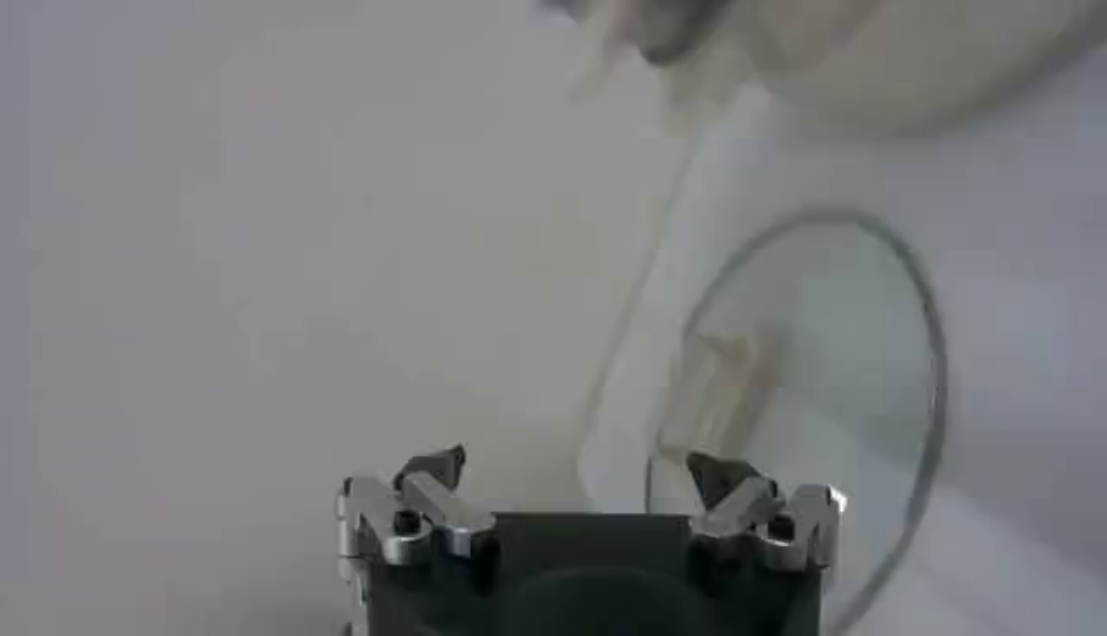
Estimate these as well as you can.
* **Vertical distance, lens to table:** 23.3 centimetres
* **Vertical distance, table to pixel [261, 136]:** 43.9 centimetres
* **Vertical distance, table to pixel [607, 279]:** 3.4 centimetres
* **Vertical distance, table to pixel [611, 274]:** 3.0 centimetres
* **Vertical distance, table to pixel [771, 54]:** 10.1 centimetres
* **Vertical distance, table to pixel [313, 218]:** 37.3 centimetres
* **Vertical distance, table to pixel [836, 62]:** 7.3 centimetres
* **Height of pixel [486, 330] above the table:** 15.7 centimetres
